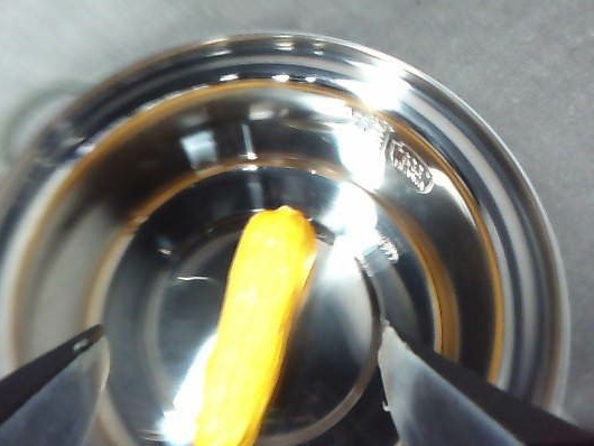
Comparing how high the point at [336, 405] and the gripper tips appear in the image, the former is lower.
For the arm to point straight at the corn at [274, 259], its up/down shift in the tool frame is 2.6 cm down.
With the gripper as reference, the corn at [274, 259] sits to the right.
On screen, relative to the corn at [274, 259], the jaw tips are lower.
